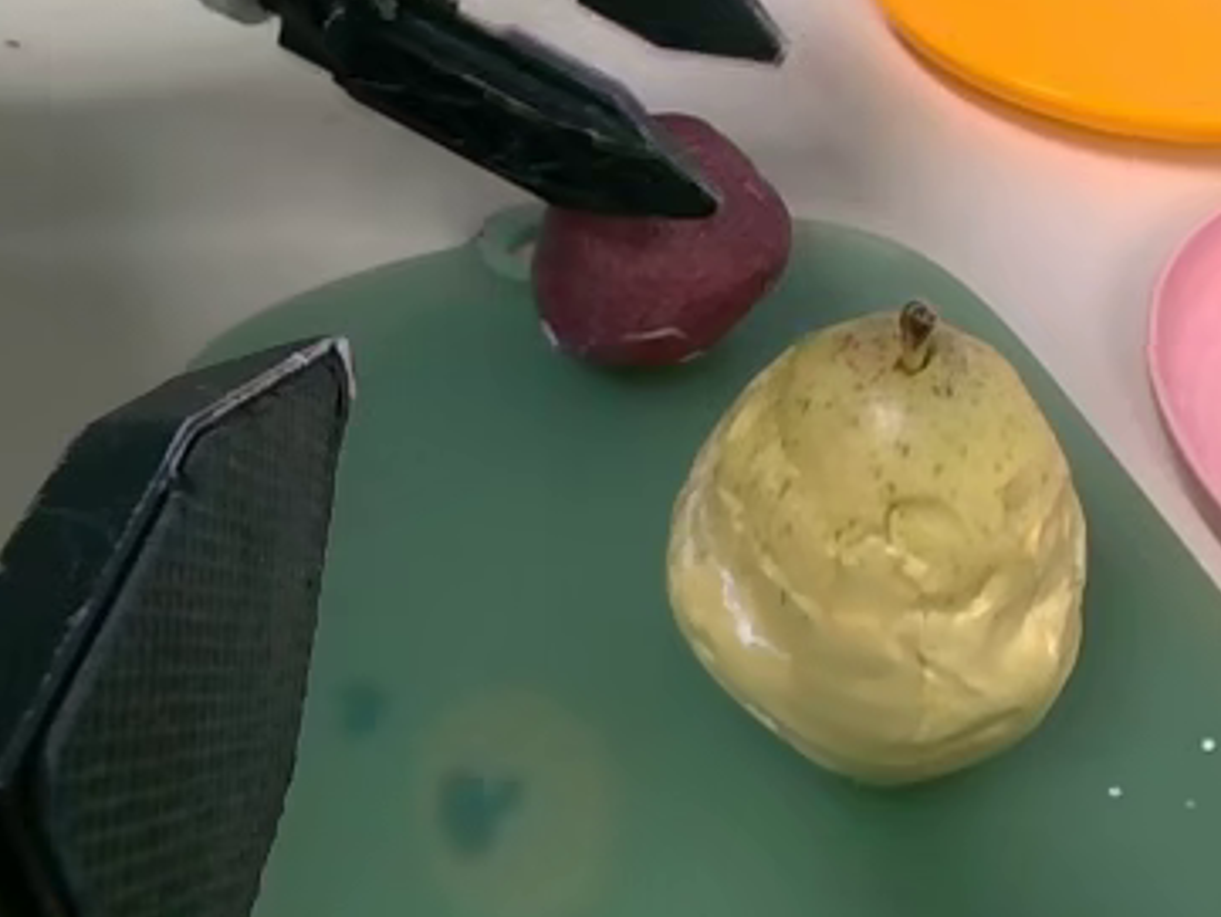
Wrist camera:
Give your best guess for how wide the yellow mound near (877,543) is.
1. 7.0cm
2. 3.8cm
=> 1. 7.0cm
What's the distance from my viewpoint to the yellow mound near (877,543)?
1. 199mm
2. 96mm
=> 1. 199mm
